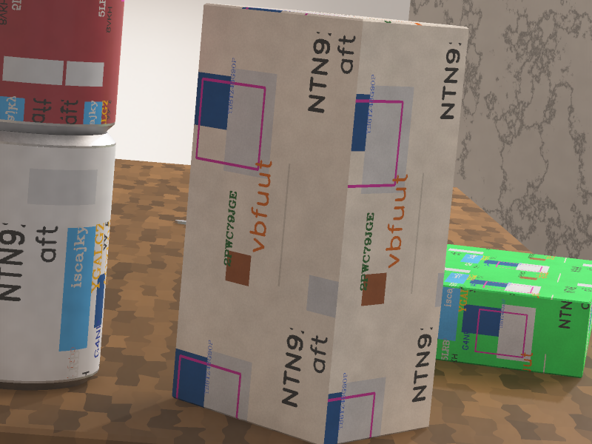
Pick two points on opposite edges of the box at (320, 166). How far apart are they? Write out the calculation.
Real span ≈ 17.0 cm
Edges: (294, 437), (336, 14)
Span in pixels = √((336 − 294)² + (437 − 14)²) = 425 px
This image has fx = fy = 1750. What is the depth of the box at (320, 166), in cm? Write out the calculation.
Depth = focal length × real span ÷ span in pixels = 1750 × 17.0 ÷ 425 = 70.0 cm
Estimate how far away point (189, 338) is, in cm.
75.0
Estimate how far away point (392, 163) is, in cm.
70.2
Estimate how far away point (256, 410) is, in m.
0.724
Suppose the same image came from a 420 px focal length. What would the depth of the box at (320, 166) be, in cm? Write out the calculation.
Depth = focal length × real span ÷ span in pixels = 420 × 17.0 ÷ 425 = 16.8 cm
